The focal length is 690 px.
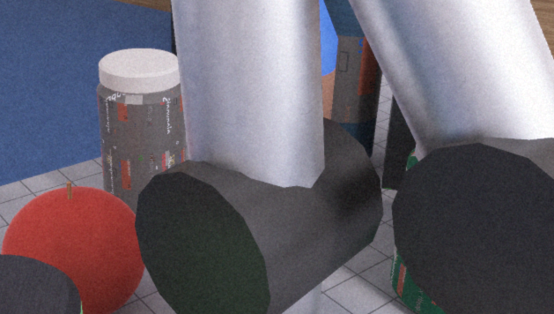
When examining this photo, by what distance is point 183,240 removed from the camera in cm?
27.7

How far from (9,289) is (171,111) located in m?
0.231

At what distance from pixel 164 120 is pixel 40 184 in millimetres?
142

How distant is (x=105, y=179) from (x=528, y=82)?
0.341m

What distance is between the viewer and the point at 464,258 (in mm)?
255

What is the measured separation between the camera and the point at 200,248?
271 millimetres

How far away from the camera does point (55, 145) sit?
2445 millimetres

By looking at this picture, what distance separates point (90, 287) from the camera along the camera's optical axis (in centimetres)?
36.9

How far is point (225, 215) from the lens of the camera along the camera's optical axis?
255 millimetres

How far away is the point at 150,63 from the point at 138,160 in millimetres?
67

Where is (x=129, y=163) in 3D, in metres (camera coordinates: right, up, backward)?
(-0.102, -0.005, -0.481)

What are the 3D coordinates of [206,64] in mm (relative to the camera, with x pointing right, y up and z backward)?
(-26, 34, -252)

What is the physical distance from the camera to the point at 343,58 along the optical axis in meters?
0.560

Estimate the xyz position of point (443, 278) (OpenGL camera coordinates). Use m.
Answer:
(0.063, -0.046, -0.263)

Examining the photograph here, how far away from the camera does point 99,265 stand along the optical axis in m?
0.370

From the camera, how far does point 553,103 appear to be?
0.242 meters
